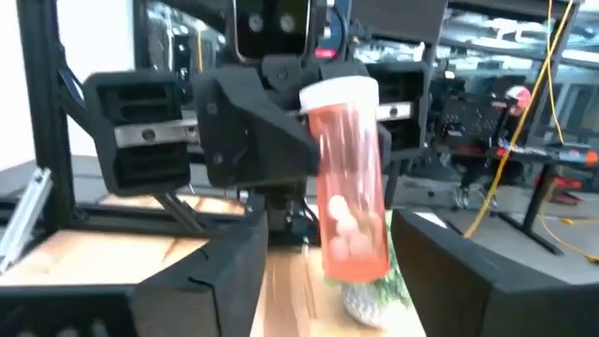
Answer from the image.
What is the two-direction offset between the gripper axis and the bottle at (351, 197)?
0.005 m right and 0.011 m up
